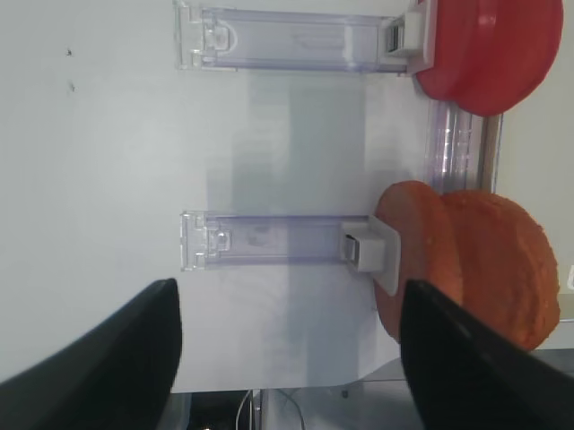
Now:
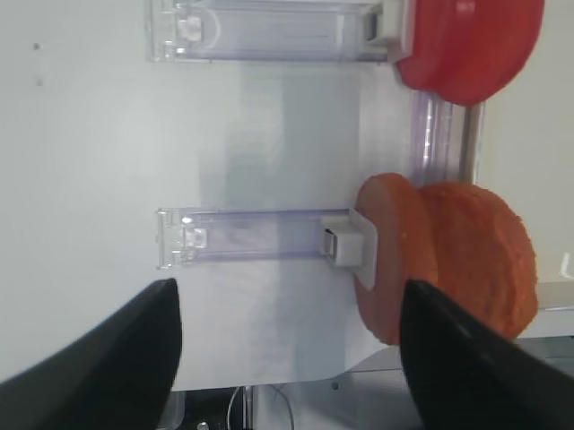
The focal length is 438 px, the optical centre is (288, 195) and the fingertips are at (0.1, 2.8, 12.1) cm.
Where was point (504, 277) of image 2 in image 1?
[526, 286]
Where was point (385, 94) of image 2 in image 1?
[404, 105]
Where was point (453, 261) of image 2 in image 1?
[474, 268]
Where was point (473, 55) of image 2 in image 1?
[496, 66]
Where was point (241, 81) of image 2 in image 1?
[261, 91]
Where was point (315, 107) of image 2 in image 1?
[334, 116]
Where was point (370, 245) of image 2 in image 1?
[392, 251]
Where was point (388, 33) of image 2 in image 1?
[410, 45]
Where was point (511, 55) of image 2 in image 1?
[534, 66]
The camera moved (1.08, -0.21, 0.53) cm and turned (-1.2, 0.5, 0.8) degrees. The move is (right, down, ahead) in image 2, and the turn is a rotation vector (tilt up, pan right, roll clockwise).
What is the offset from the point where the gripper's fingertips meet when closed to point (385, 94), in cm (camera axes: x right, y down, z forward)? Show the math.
Same point in image 1: (404, 105)
Lens distortion: small
With the camera's turn undone = (404, 105) rotated by (1.2, -0.5, -0.8) degrees = (399, 94)
Disparity in x = 399 - 385 = 14 px
Pixels from centre = 399 - 288 = 111 px
Depth = (focal length · move right - pixels from centre · move ahead) / disparity = (438 · 1.08 - 111 · 0.53) / 14 = (473.04 - 58.83) / 14 = 414.21 / 14 = 29.6 cm
Right of the camera = (x - centre x) · depth / focal length = (385 - 288) · 29.6 / 438 = 6.6 cm
Down from the camera = (y - centre y) · depth / focal length = (94 - 195) · 29.6 / 438 = -6.8 cm
Offset = (right, down, depth) - fingertips = (6.6, -6.8, 29.6) - (0.1, 2.8, 12.1) = (6.5, -9.6, 17.5) cm
Between the fingers? no
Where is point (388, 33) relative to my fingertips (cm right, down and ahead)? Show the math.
Same point in image 1: (410, 45)
Lens distortion: small, but there's too little parallax to triangulate reliably
Depth by eye ≈ 23.7 cm
Right of the camera = (x - centre x) · depth / focal length = (388 - 288) · 23.7 / 438 = 5.4 cm
Down from the camera = (y - centre y) · depth / focal length = (33 - 195) · 23.7 / 438 = -8.8 cm
Offset = (right, down, depth) - fingertips = (5.4, -8.8, 23.7) - (0.1, 2.8, 12.1) = (5.3, -11.6, 11.6) cm
Between the fingers? no
